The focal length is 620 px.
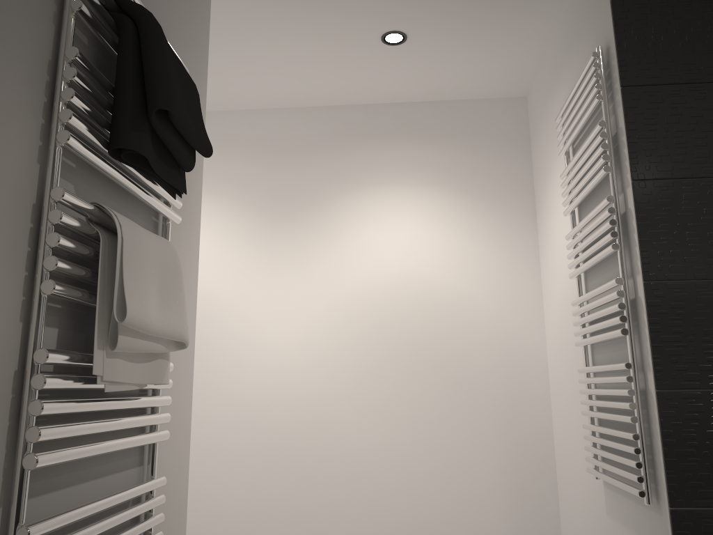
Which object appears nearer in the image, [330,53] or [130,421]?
[130,421]

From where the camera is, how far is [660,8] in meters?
1.80

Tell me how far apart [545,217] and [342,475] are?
144cm

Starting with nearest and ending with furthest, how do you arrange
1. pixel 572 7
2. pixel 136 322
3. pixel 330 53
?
pixel 136 322, pixel 572 7, pixel 330 53

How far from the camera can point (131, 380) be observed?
105 centimetres

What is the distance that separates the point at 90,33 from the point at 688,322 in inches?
60.3

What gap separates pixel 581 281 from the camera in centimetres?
214

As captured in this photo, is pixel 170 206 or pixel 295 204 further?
pixel 295 204

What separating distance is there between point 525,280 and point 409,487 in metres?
1.06

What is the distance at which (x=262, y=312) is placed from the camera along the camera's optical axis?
2.91 meters

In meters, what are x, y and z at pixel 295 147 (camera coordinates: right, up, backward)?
(-0.30, 0.50, -3.08)

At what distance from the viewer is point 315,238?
117 inches

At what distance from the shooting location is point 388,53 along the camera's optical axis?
263cm

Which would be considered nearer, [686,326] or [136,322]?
[136,322]

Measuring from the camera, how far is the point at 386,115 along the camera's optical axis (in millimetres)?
3074

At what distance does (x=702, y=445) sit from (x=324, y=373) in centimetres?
164

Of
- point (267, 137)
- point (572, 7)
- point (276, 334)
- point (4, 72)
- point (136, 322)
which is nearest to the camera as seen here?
point (4, 72)

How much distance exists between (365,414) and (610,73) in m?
1.73

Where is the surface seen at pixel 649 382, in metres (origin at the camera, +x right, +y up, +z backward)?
(0.76, -0.35, -1.60)

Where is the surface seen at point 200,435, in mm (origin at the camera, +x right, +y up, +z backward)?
(-710, -853, -2802)

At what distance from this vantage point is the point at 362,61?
269 cm

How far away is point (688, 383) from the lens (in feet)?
5.13

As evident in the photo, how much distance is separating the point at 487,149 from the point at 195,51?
1717 millimetres
